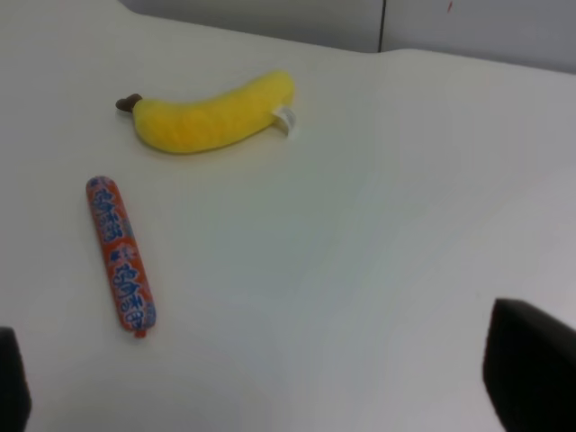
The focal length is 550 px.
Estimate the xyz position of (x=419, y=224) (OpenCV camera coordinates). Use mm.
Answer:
(112, -2, 489)

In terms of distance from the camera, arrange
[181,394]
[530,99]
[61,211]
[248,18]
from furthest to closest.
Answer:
[248,18] > [530,99] > [61,211] > [181,394]

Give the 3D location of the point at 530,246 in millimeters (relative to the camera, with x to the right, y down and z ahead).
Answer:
(201, 16, 471)

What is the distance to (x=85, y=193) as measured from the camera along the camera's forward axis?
0.52 m

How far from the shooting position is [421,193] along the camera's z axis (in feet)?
1.68

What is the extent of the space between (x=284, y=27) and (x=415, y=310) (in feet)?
1.47

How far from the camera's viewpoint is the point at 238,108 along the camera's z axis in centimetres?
54.6

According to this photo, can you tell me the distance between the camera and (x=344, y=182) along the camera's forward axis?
0.52m

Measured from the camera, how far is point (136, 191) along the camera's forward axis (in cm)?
52.0

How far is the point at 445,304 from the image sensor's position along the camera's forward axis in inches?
17.20

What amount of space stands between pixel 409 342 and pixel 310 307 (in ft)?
0.26

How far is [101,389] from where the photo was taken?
399 mm

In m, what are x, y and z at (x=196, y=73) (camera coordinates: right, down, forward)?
(-0.111, -0.177, 0.638)

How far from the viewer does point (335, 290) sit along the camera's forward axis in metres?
0.45

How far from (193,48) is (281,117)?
0.18 m

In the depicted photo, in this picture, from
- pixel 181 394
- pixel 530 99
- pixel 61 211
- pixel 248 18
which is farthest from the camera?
pixel 248 18

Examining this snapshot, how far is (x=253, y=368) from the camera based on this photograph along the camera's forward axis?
1.332ft

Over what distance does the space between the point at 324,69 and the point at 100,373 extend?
41.2cm

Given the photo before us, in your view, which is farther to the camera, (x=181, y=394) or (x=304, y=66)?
(x=304, y=66)

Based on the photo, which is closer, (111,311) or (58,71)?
(111,311)

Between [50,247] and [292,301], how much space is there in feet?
0.71

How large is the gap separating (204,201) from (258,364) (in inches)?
6.77

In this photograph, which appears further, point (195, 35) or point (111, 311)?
point (195, 35)
